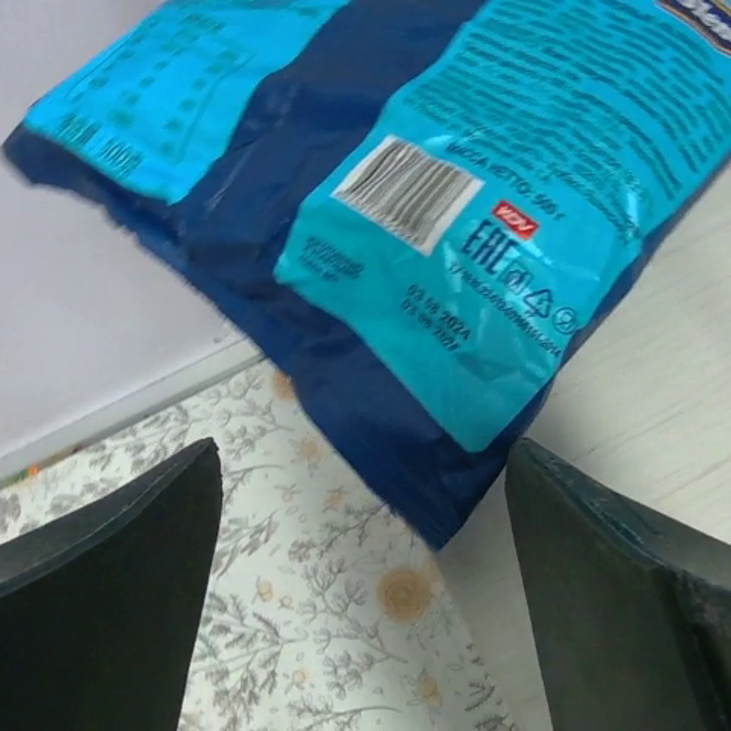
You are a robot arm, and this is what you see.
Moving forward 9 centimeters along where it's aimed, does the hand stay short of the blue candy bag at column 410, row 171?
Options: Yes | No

No

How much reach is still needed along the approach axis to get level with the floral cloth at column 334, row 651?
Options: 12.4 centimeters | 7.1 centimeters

7.1 centimeters

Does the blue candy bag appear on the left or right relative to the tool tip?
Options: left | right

right

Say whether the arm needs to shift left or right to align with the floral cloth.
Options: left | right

left

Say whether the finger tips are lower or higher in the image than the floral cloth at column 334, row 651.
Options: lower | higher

higher

